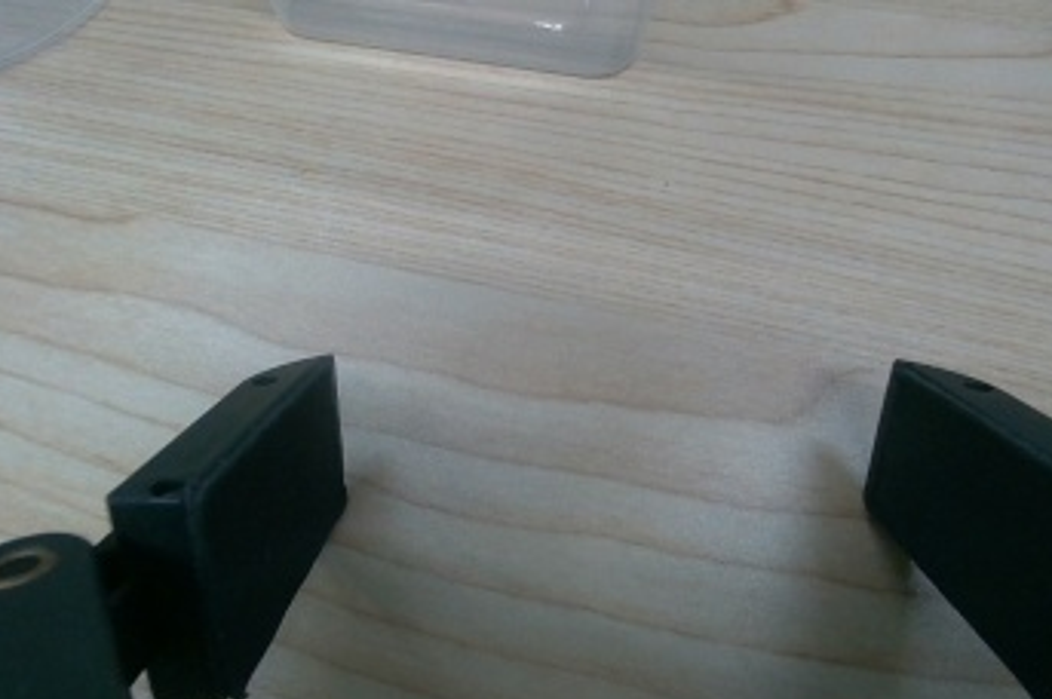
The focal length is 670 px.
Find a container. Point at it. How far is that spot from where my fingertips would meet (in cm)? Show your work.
Where the fingertips would meet: pixel (591, 406), depth ≈ 11.2 cm
Container: pixel (568, 38), depth ≈ 15.0 cm
Forward = object depth - fingertip depth = 15.0 - 11.2 = 3.8 cm
Right of the fingertips ≈ -0.2 cm
Down from the fingertips ≈ -8.1 cm
Distance = √(forward² + right² + down²) = √(3.8² + (-0.2)² + (-8.1)²) = 8.9 cm
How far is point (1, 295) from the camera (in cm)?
11.9
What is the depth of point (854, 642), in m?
0.091
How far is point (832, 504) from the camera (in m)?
0.100
